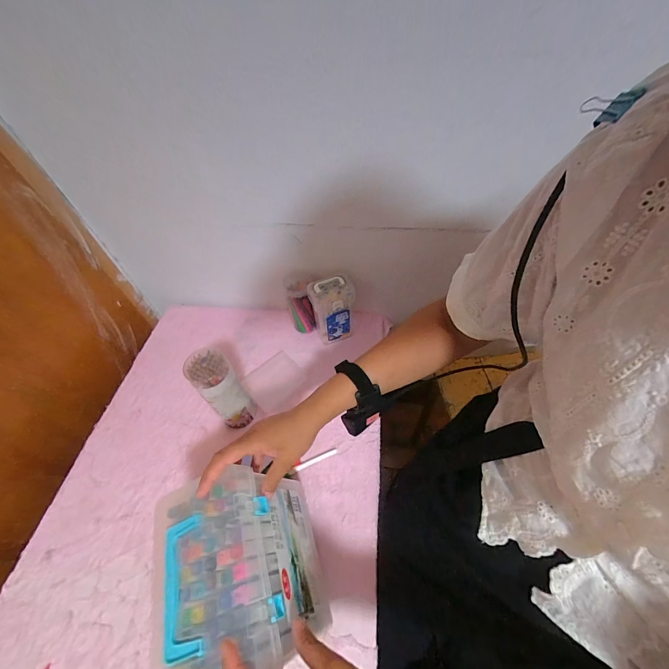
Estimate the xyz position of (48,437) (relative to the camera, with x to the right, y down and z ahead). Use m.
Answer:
(-0.600, 0.217, 0.644)

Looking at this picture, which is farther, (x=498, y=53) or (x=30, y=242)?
(x=30, y=242)

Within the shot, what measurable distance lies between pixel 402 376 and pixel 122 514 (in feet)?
1.743

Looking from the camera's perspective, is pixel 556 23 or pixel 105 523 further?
pixel 105 523

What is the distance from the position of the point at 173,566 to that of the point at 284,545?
122 mm

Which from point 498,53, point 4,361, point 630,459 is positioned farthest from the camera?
point 4,361

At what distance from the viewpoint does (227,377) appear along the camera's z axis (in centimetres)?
48.7

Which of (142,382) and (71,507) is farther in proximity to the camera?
(142,382)

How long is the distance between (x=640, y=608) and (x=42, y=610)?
0.735 metres

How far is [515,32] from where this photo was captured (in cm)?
31.6

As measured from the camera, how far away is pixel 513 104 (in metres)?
0.403

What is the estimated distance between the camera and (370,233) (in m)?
0.605

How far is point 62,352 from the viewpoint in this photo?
0.671m

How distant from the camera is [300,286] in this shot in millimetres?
699

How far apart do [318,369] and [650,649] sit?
55.0cm

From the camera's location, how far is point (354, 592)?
17.56 inches

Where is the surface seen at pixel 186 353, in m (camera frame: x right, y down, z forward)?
(-0.352, 0.045, 0.728)

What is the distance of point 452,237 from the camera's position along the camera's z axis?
1.887 ft

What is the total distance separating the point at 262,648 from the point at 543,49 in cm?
70.6

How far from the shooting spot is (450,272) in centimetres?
66.8

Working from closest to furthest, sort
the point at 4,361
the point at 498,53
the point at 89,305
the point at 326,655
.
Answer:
the point at 326,655, the point at 498,53, the point at 4,361, the point at 89,305

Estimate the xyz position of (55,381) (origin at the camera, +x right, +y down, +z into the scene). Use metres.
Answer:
(-0.599, 0.100, 0.659)

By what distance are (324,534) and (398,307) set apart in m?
0.523
